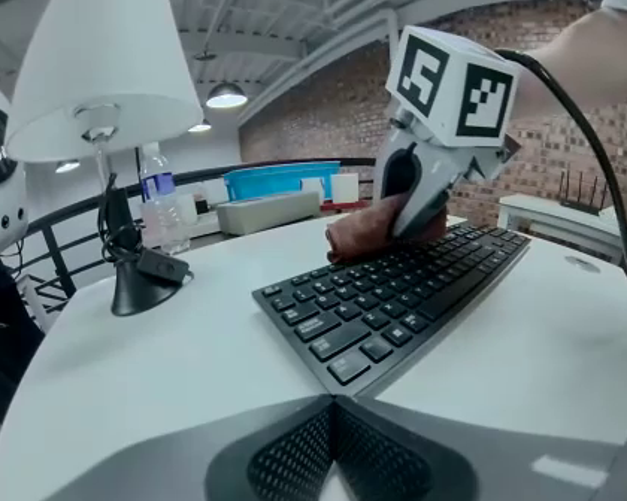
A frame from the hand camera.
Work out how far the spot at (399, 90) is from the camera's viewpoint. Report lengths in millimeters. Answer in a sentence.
From the viewpoint of this photo, the spot at (399, 90) is 167mm away.

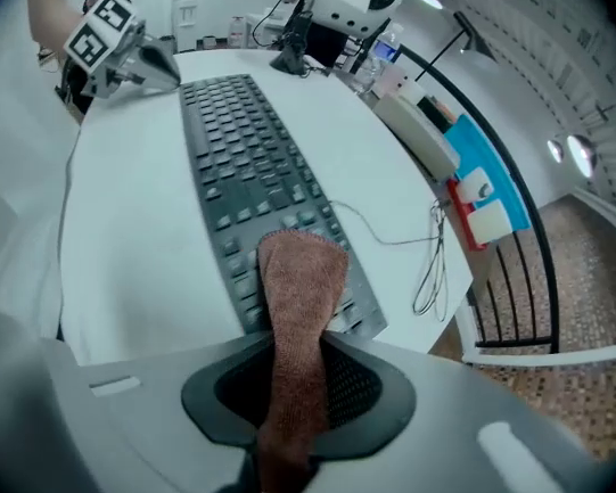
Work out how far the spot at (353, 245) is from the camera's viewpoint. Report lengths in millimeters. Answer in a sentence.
From the viewpoint of this photo, the spot at (353, 245) is 198mm away.

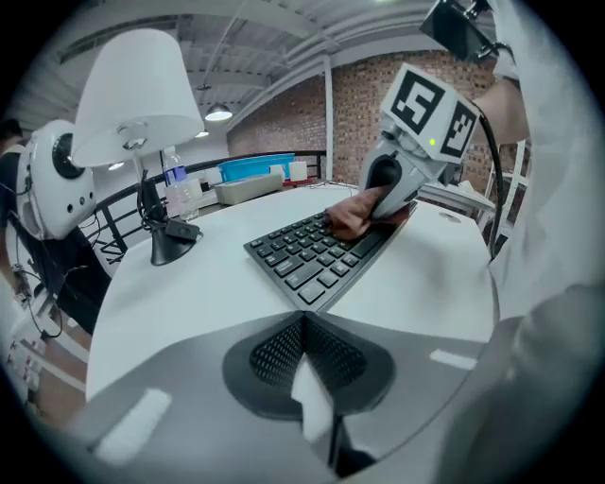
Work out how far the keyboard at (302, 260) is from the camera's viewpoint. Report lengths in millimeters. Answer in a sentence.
From the viewpoint of this photo, the keyboard at (302, 260) is 153mm away.

